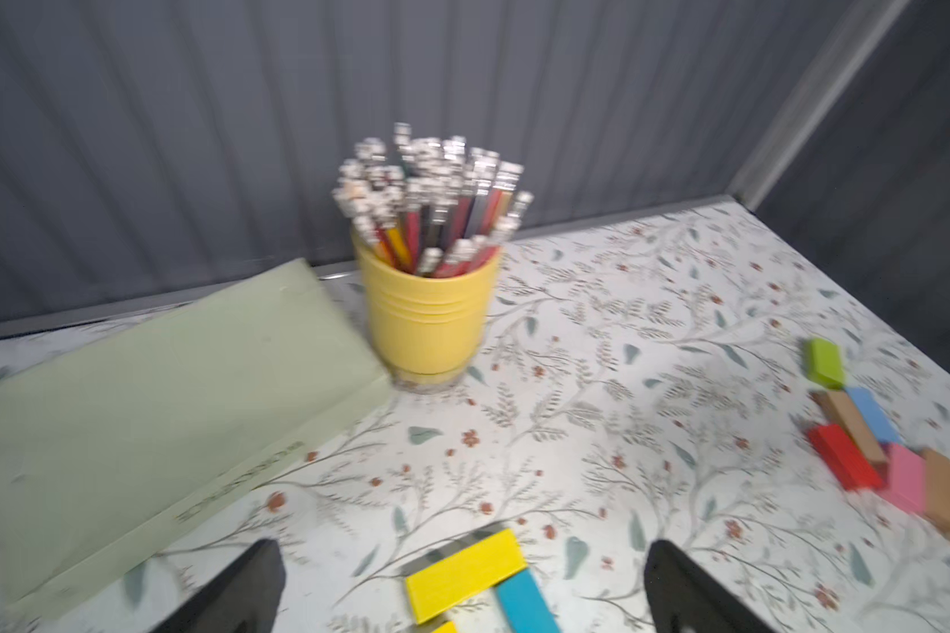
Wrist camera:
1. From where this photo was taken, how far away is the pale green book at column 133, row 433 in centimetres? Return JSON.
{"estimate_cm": 29.4}
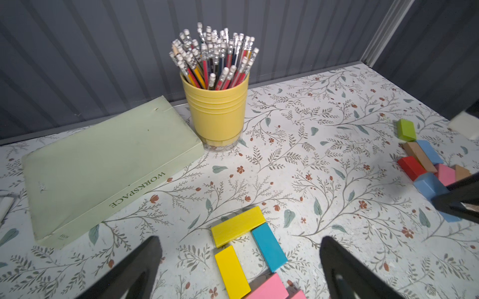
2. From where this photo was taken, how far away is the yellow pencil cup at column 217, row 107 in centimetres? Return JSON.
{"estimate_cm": 27.2}
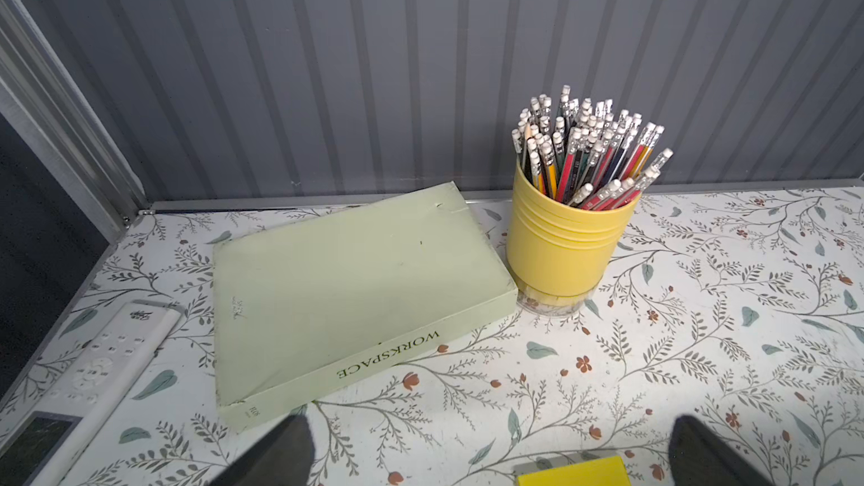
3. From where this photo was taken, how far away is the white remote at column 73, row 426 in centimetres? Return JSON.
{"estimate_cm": 29.2}
